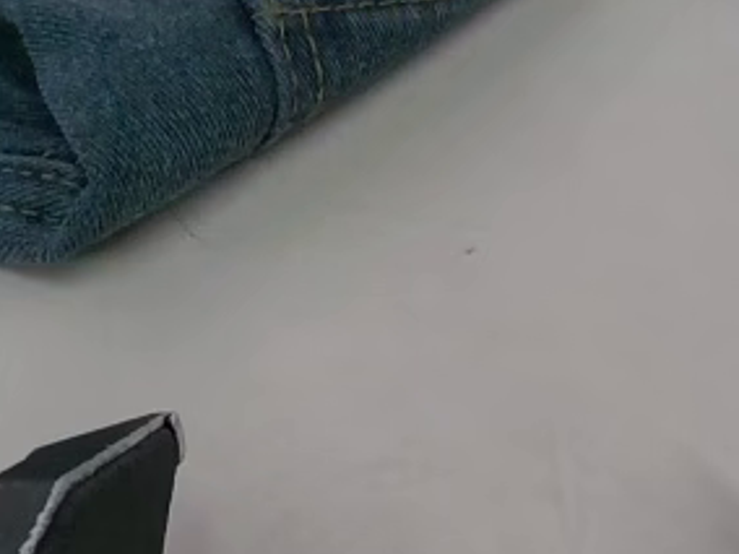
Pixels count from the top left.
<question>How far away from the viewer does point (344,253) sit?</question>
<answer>0.172 metres.</answer>
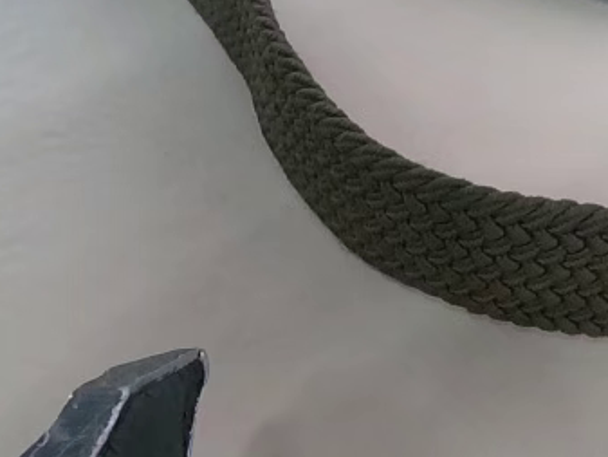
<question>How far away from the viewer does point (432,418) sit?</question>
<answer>0.120 metres.</answer>
